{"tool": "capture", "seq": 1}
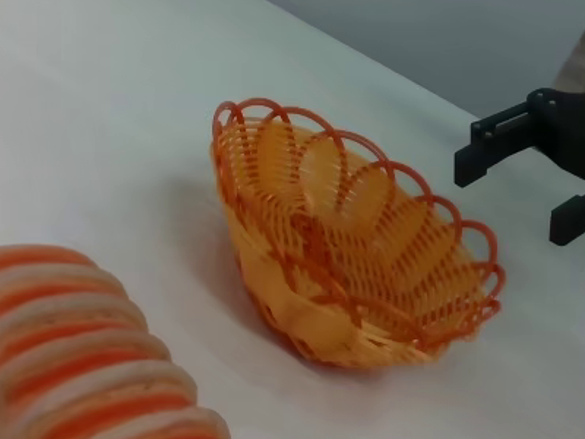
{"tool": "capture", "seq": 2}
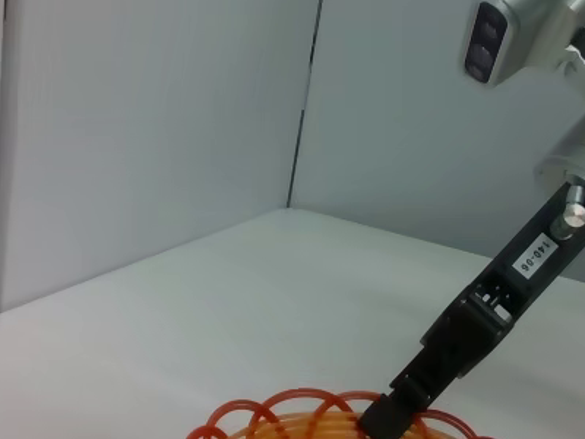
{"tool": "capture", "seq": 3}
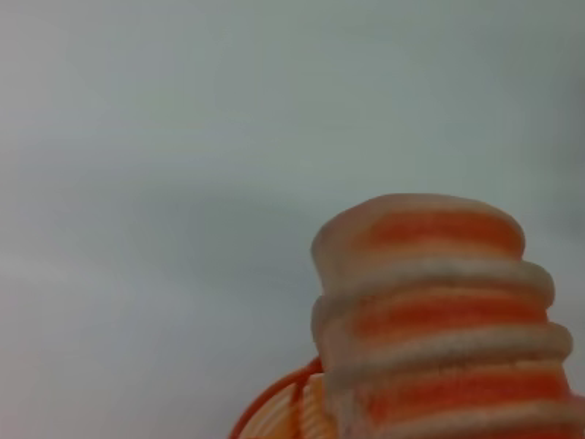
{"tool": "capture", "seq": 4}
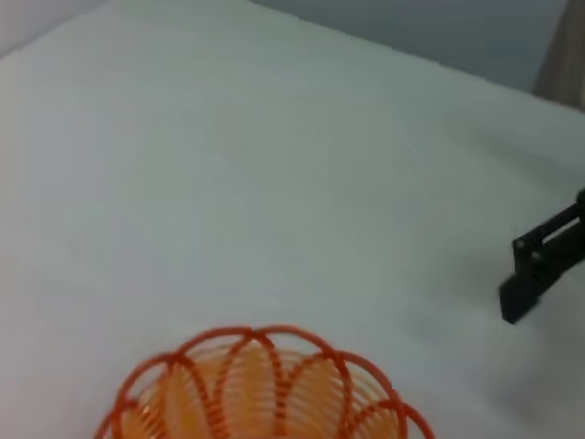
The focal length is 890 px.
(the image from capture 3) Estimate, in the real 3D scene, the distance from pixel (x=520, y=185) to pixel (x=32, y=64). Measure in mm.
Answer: 280 mm.
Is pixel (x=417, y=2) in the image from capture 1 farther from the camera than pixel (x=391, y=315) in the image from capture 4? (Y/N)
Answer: Y.
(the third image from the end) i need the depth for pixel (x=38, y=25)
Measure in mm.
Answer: 550 mm.
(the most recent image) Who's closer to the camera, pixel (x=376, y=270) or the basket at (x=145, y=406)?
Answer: The basket at (x=145, y=406).
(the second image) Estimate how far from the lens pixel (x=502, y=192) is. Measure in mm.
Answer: 907 mm.
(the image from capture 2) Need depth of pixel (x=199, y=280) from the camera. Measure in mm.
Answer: 696 mm.
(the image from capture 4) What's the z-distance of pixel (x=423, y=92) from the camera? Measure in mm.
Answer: 749 mm.
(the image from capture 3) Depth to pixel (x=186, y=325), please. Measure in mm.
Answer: 398 mm.
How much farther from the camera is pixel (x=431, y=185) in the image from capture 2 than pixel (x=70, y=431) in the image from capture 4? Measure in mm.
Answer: 543 mm.
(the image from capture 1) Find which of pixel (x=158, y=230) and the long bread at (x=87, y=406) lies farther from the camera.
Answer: Pixel (x=158, y=230).
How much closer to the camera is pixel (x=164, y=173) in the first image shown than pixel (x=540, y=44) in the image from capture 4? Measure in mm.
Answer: 365 mm.
